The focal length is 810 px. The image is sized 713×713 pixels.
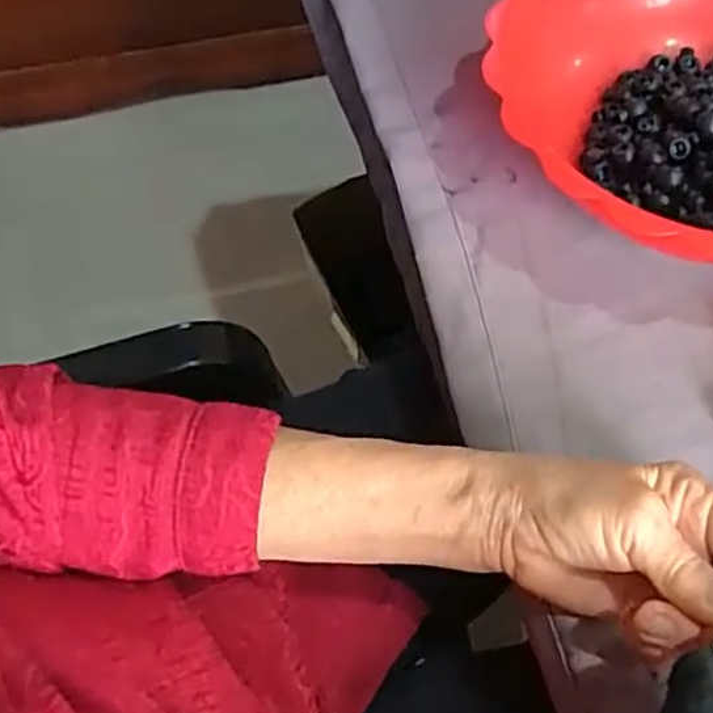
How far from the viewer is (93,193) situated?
130.9cm

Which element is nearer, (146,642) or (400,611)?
(146,642)

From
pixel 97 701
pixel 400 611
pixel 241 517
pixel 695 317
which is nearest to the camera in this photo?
pixel 97 701

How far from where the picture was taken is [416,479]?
12.88 inches

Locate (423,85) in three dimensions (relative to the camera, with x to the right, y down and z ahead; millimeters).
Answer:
(44, -163, 492)

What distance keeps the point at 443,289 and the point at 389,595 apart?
0.543 ft

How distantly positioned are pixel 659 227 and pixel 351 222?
2.061 ft

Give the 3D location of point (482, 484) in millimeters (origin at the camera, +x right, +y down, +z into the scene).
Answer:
(52, 51, 318)

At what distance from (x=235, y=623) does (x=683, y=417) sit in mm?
233

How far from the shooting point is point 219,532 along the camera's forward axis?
1.100 feet

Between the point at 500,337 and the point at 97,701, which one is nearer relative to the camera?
the point at 97,701

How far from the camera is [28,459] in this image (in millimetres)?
330

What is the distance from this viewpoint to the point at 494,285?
0.412m

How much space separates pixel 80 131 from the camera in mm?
1300

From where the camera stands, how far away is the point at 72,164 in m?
1.300

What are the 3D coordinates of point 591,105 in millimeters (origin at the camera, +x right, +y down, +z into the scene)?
(137, -145, 450)

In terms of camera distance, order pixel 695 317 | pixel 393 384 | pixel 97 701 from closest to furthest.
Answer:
pixel 97 701
pixel 695 317
pixel 393 384

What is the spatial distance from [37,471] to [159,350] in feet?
0.439

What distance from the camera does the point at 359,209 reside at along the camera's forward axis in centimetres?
93.4

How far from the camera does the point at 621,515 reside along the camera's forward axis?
28.2cm

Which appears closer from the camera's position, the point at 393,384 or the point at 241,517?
the point at 241,517

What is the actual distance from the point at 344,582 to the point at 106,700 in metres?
0.153

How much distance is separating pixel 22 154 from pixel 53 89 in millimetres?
104
